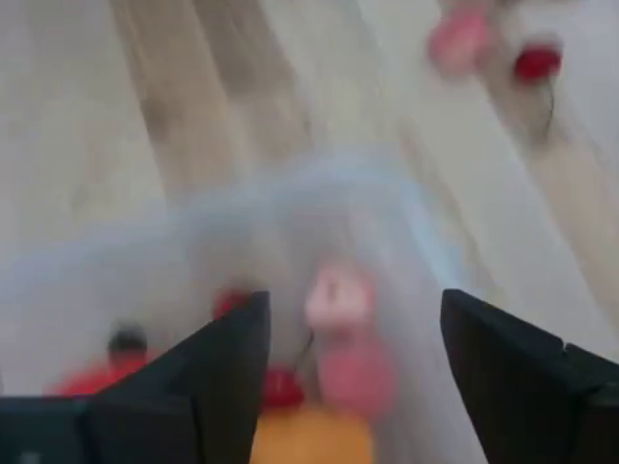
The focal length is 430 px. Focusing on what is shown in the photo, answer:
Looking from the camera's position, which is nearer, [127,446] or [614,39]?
[127,446]

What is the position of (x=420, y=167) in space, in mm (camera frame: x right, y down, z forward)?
(57, -33, 218)

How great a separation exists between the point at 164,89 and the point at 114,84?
27 mm

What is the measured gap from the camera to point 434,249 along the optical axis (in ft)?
0.67

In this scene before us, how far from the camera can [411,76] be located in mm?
233

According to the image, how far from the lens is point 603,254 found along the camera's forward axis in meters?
0.21

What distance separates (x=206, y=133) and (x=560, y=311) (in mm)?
195

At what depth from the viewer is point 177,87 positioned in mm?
227

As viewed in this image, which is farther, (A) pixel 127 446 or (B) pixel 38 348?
(B) pixel 38 348

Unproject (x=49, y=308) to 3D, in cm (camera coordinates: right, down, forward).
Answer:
(-11.7, 3.5, 19.2)

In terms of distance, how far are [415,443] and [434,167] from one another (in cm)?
13.1

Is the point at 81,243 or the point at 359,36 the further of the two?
the point at 359,36

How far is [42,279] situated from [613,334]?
0.27 m

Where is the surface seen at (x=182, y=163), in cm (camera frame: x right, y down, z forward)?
(-6.4, -3.5, 21.5)

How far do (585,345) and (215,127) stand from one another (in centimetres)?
20.8

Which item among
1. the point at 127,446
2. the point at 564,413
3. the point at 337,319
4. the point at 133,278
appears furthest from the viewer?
the point at 133,278

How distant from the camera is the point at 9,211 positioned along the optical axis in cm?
20.5

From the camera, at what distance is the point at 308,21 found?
0.795 feet

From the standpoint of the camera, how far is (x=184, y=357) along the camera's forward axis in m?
0.07

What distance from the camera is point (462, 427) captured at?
18.2 centimetres

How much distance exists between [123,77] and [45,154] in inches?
2.22

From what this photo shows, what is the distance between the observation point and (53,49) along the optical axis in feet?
0.76

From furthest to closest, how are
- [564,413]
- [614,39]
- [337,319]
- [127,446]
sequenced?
[614,39] > [337,319] > [564,413] > [127,446]
